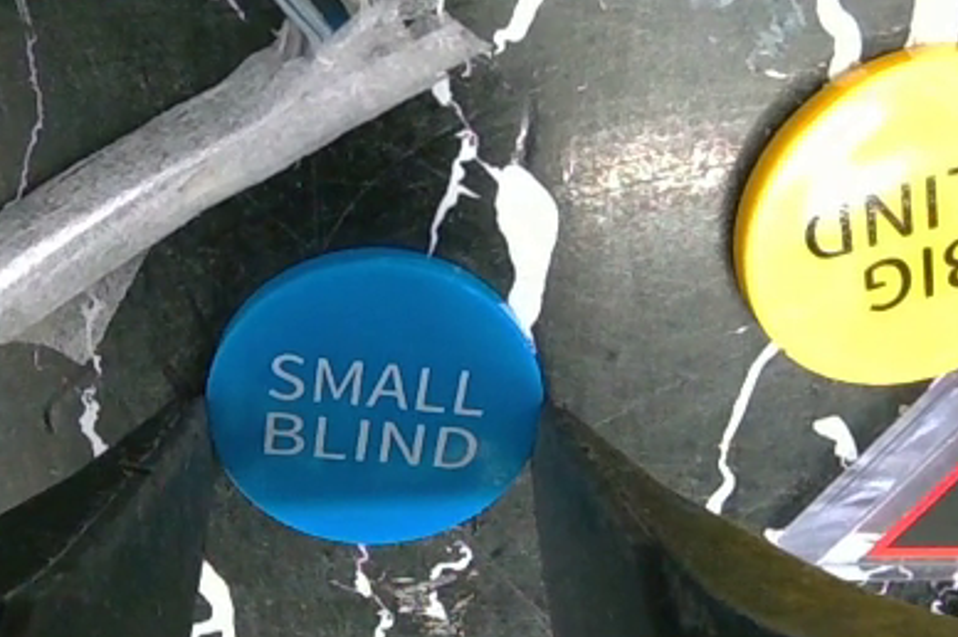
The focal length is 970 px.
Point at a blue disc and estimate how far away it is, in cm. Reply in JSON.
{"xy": [379, 386], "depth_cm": 13.9}
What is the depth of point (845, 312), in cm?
13.9
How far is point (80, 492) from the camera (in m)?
0.103
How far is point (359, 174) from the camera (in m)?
0.133
